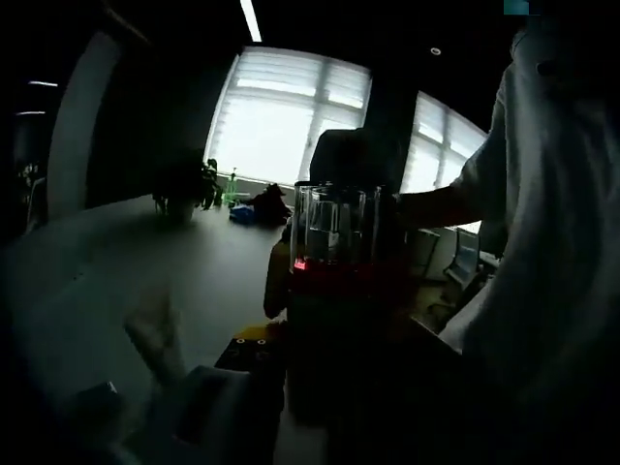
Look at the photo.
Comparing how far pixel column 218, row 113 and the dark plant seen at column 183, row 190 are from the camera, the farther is pixel column 218, row 113.
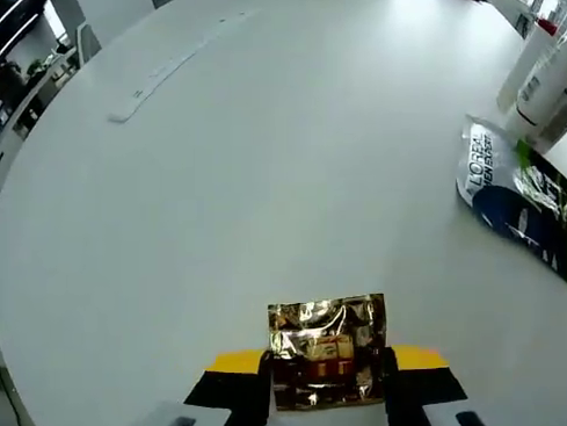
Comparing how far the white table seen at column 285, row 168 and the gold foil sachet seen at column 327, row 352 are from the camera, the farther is the white table.
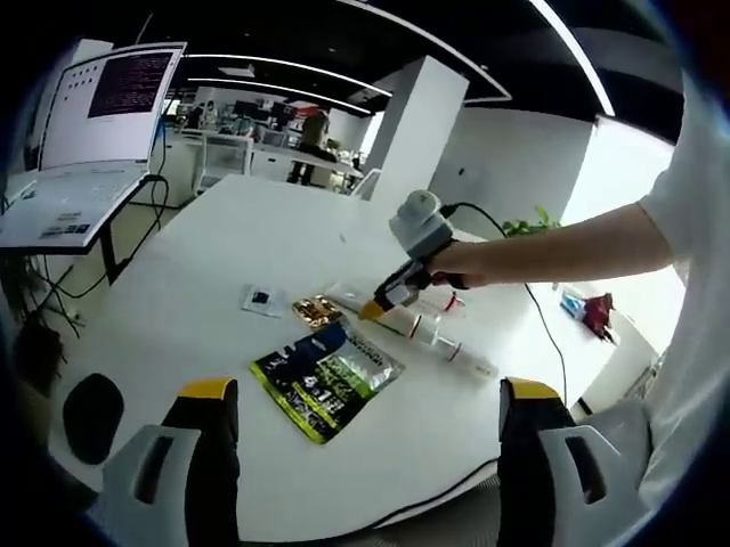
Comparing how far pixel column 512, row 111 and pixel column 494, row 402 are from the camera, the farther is pixel column 512, row 111.
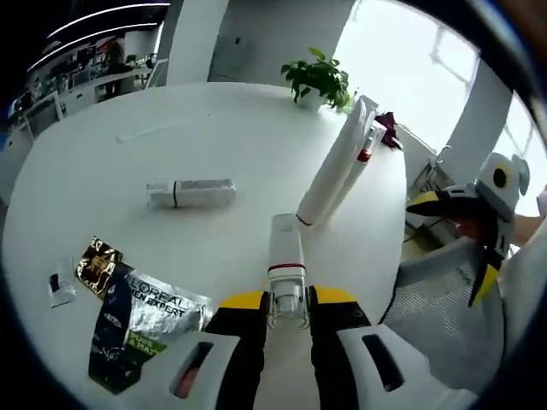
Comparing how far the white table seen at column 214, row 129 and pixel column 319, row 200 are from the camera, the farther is the white table seen at column 214, row 129.
